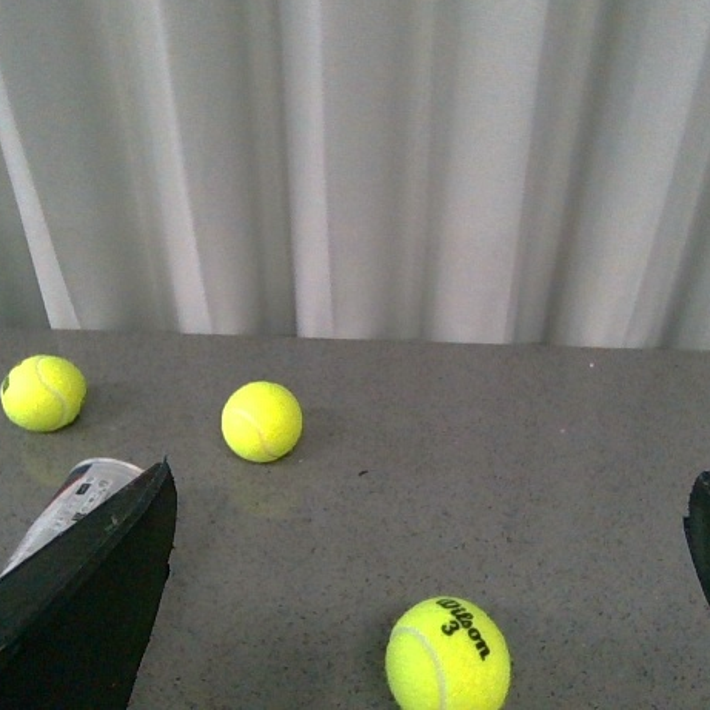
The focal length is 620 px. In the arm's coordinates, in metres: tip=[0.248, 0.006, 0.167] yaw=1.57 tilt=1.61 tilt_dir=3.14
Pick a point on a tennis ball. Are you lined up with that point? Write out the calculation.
Tennis ball: at (447, 655)
Spot straight below the gripper: below the picture
Offset right in the picture ~ 0.027 m
Offset up in the picture ~ 0.125 m
Picture right, in the arm's axes = (cos(yaw), sin(yaw)) = (cos(1.57), sin(1.57)) = (0.001, 1.000)
Picture up, in the arm's axes = (-sin(yaw), cos(yaw)) = (-1.000, 0.001)
Move = offset right * picture right + offset up * picture up = 0.027 * (0.001, 1.000) + 0.125 * (-1.000, 0.001) = (-0.125, 0.027) m
New position = tip + move = (0.248, 0.006) + (-0.125, 0.027) = (0.123, 0.033) m
Distance to move = sqrt((-0.125)**2 + 0.027**2) = 0.128 m
Lined up (within 0.02 m)? 0.128 >= 0.02, so no
